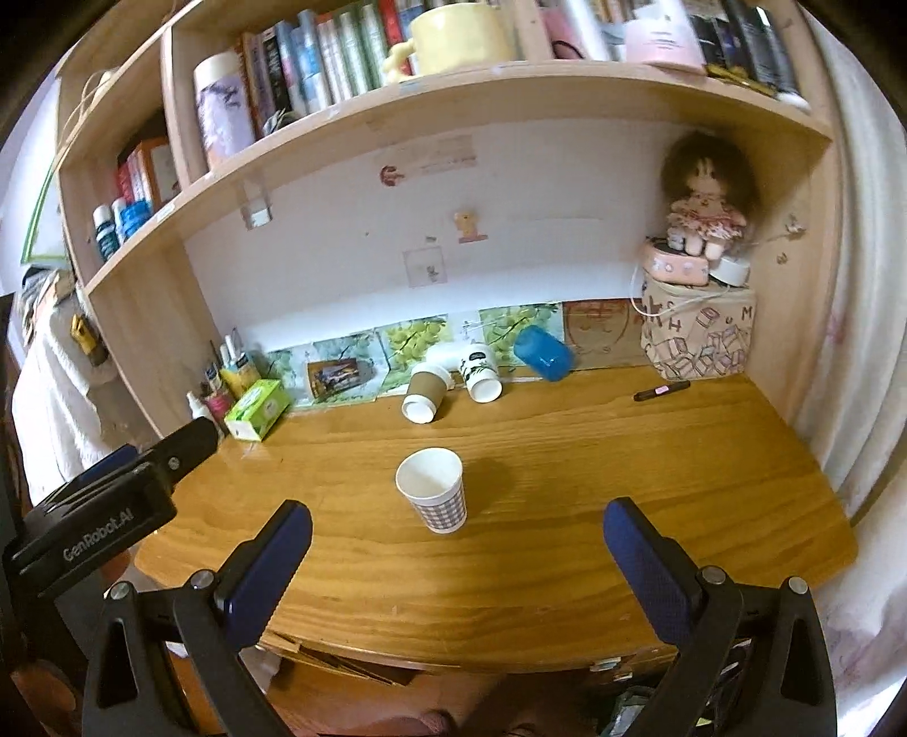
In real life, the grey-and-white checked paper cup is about 96 mm long.
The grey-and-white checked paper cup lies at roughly 384 mm from the camera.
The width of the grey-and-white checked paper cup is 64 mm.
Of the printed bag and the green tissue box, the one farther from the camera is the green tissue box.
